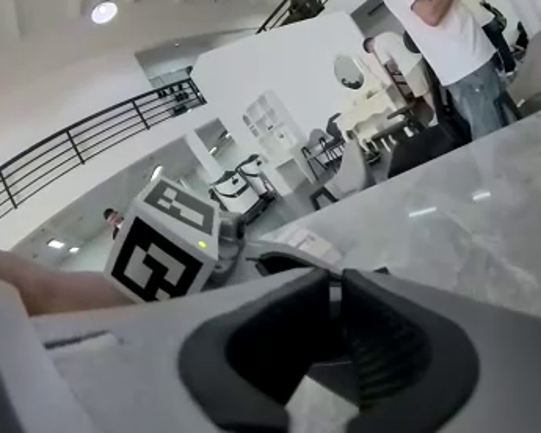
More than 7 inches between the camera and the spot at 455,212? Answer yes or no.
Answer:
yes
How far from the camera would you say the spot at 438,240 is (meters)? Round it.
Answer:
0.34
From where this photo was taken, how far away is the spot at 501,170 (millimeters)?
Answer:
308
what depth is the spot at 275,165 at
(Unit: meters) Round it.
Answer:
4.82
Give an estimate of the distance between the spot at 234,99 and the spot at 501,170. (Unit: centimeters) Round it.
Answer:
525
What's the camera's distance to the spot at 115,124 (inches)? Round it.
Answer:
184
